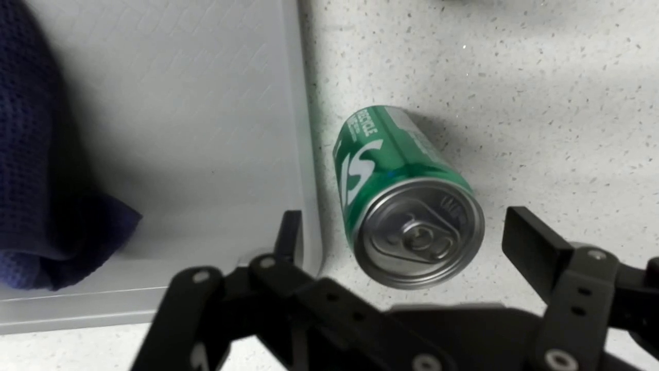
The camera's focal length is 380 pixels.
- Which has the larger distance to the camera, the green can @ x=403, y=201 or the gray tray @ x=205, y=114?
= gray tray
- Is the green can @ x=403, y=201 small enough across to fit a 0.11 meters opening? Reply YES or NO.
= YES.
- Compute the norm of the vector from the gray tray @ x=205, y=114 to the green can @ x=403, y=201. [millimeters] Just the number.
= 143
